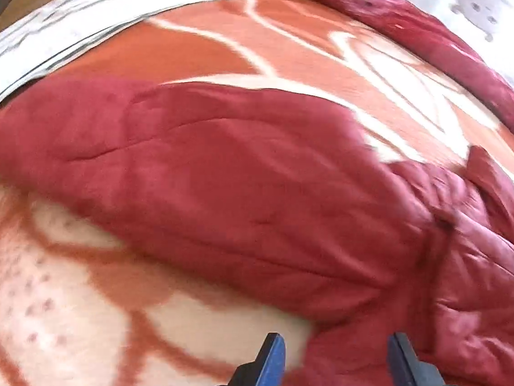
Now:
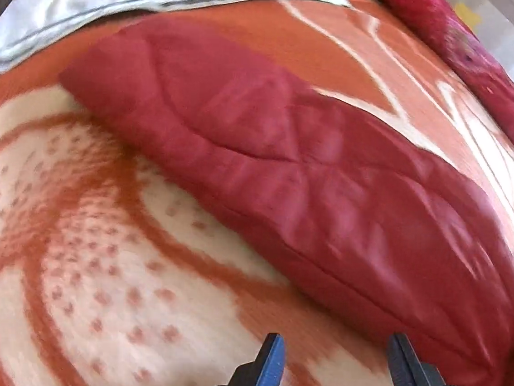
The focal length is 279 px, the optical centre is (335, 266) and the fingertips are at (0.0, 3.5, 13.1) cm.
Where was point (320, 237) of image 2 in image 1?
[132, 197]
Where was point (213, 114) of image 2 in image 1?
[62, 141]
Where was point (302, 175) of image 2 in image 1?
[123, 155]
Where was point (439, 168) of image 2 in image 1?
[263, 99]
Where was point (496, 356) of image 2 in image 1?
[384, 269]
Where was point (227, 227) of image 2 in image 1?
[83, 217]
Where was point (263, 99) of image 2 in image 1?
[96, 112]
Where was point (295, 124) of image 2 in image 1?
[125, 119]
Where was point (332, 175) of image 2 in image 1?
[148, 145]
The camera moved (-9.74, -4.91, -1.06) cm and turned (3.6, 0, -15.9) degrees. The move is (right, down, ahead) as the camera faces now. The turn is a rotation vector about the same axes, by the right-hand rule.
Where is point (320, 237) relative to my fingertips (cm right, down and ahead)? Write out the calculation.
Match in image 1: (132, 197)
Lens distortion: too large to triangulate
Depth: about 14.4 cm
Right of the camera = (x - centre x) * depth / focal length = (320 - 335) * 14.4 / 279 = -0.8 cm
Down from the camera = (y - centre y) * depth / focal length = (237 - 266) * 14.4 / 279 = -1.5 cm
Offset = (right, down, depth) - fingertips = (-0.8, -1.5, 14.4) - (0.0, 3.5, 13.1) = (-0.8, -5.0, 1.3) cm
Between the fingers? no
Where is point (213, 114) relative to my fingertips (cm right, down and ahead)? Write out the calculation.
Match in image 1: (62, 141)
Lens distortion: too large to triangulate
Depth: about 13.0 cm
Right of the camera: about -6.9 cm
Down from the camera: about -8.6 cm
Offset = (right, down, depth) - fingertips = (-6.9, -8.6, 13.0) - (0.0, 3.5, 13.1) = (-6.9, -12.1, -0.1) cm
Between the fingers? no
